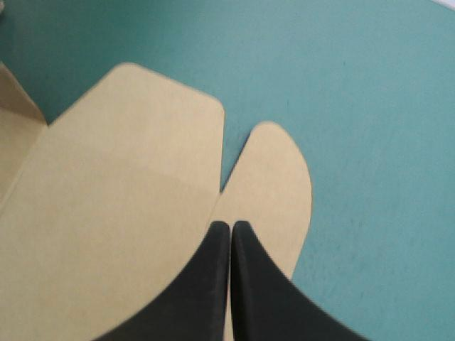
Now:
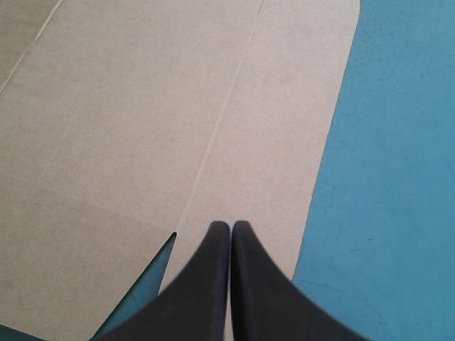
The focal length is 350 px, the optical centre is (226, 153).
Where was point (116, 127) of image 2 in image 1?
out of view
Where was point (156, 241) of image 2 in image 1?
out of view
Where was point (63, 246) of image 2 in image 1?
out of view
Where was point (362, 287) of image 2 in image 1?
out of view
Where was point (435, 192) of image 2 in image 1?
out of view
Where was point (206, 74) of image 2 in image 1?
hidden
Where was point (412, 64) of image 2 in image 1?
[352, 293]
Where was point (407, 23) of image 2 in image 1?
[353, 244]
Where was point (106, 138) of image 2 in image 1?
out of view
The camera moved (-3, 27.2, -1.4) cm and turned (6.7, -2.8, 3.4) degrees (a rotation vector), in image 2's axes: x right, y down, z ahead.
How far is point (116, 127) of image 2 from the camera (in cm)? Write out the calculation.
Match in image 1: out of view, so can't triangulate
Depth ~ 30.8 cm
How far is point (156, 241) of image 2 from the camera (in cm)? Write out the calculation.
Match in image 1: out of view, so can't triangulate
Depth ~ 28.1 cm
